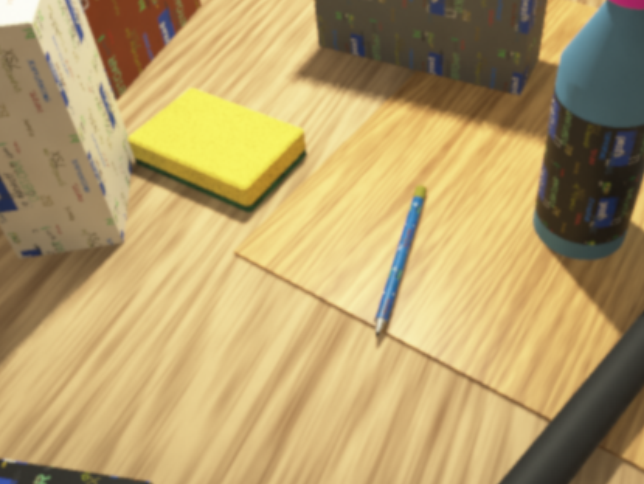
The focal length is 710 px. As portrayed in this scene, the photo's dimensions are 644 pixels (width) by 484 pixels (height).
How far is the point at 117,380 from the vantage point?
0.430m

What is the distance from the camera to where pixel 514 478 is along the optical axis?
0.341m

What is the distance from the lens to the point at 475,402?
0.396m

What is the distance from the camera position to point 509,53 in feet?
1.765

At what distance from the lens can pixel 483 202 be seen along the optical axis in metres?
0.489

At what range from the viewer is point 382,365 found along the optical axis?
1.370 ft

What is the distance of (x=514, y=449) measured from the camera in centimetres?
37.7

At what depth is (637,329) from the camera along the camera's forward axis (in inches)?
15.13
